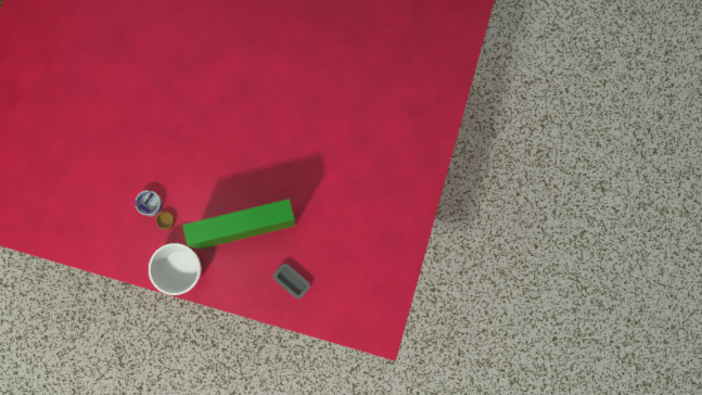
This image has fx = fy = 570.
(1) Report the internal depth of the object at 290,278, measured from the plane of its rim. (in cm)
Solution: 1.5cm
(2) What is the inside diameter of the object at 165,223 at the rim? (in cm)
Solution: 3.3cm
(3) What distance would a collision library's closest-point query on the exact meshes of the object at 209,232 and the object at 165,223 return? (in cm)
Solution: 4.8cm
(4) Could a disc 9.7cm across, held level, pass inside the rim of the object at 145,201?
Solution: no
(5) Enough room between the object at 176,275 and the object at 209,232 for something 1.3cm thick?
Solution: no
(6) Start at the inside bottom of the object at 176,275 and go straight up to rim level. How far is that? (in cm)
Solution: 6.3cm
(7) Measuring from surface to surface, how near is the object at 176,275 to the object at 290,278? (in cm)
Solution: 14.8cm
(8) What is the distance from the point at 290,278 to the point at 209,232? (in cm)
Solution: 21.9cm
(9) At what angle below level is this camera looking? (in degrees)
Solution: 81 degrees
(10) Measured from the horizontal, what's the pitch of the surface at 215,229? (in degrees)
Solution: 0 degrees
